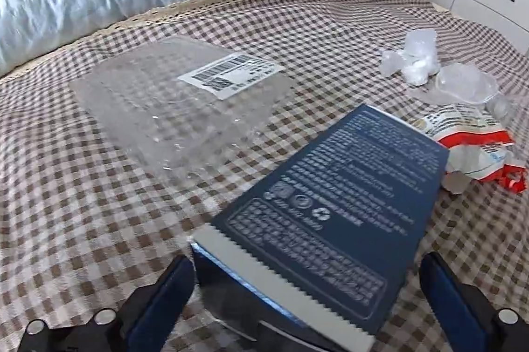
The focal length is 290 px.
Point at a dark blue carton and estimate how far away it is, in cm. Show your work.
Location: (333, 205)
Edges: (245, 190), (405, 278)
Size in pixels = √((405 − 245)² + (278 − 190)²) = 183 px
Real size ≈ 5.6 cm
Depth = focal length × real size ÷ size in pixels = 290 × 5.6 ÷ 183 = 8.9 cm
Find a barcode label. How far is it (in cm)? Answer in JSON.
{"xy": [232, 74], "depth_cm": 15.7}
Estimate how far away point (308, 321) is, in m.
0.065
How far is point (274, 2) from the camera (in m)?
0.409
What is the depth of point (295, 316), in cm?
6.5
